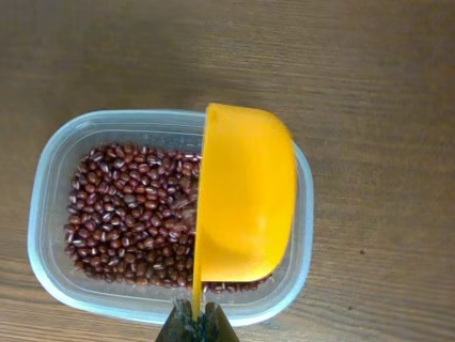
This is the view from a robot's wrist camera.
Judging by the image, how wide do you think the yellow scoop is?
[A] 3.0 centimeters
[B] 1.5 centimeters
A
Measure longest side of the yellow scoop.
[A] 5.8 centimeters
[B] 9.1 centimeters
A
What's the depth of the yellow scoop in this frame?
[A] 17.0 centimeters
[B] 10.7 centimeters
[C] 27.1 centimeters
B
